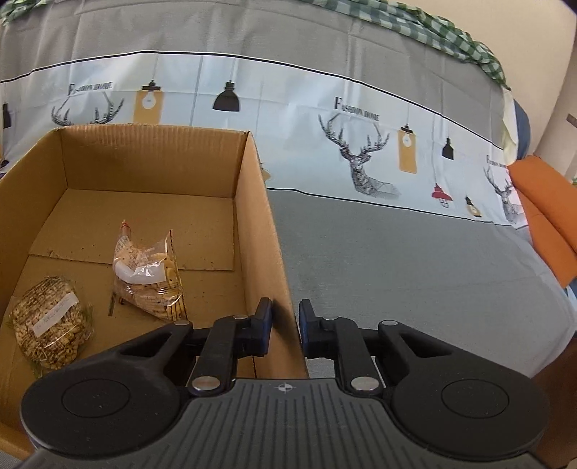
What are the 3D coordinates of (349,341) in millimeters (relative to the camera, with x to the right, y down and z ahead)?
(20, 31, 80)

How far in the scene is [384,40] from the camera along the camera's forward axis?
50.8 cm

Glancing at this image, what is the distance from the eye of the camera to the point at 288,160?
53.7 centimetres

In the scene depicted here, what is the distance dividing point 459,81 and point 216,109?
737 mm

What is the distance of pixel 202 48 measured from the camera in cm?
43.4

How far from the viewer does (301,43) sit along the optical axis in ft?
1.563

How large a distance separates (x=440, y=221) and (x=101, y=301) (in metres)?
0.629

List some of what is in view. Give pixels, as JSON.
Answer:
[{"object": "open brown cardboard box", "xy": [252, 201]}]

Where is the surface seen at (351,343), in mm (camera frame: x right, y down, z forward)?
(20, 32, 79)

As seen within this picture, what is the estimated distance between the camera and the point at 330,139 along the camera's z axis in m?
0.562

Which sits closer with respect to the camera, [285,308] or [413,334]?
[413,334]

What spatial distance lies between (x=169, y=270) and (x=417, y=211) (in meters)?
0.524

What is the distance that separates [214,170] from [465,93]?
0.824 m

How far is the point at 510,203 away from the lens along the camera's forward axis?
68.7 centimetres

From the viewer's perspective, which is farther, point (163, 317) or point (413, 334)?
point (163, 317)

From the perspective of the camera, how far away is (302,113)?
537mm

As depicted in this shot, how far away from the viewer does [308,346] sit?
0.303ft

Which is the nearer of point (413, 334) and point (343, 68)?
point (413, 334)
